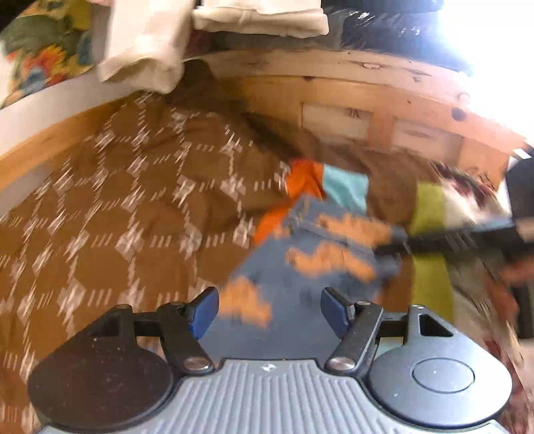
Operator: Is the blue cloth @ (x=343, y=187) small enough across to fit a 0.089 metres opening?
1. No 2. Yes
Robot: 2.
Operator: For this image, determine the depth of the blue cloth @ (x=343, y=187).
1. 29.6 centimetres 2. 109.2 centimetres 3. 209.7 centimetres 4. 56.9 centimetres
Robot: 1.
